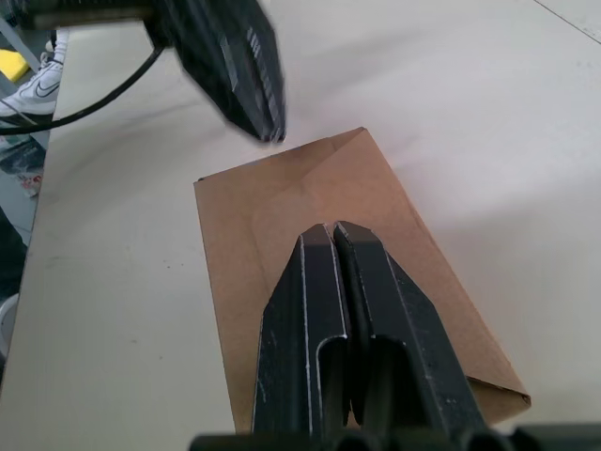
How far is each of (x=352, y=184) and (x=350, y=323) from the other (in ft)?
0.213

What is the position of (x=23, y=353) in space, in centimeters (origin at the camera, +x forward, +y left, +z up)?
(19.1, 14.3, -6.7)

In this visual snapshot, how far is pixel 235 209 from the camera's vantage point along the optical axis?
0.411ft

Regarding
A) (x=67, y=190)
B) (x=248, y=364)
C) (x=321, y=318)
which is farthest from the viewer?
(x=67, y=190)

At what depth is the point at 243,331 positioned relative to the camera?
101mm

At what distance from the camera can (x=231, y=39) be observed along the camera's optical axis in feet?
0.369

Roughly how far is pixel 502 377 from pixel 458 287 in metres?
0.024

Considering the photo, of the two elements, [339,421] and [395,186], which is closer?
[339,421]

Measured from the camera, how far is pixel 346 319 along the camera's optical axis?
0.207 feet

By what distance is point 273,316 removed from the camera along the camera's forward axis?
0.219 ft

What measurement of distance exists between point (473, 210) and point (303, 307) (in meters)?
0.143

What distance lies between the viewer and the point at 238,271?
0.370ft

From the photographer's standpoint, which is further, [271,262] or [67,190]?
[67,190]

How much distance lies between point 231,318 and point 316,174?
0.055 meters

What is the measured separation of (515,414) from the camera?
7.9cm

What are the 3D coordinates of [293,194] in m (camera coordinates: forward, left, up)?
(0.122, 0.001, 0.010)

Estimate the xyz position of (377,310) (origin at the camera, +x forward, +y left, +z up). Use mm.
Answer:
(63, -14, -15)

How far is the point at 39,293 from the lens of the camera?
0.687ft

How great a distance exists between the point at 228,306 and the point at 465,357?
6.2cm

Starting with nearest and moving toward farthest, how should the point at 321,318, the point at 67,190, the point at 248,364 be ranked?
the point at 321,318 < the point at 248,364 < the point at 67,190

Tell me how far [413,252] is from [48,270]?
215 mm

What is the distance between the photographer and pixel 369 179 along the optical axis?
0.121m

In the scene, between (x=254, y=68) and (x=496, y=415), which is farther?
(x=254, y=68)
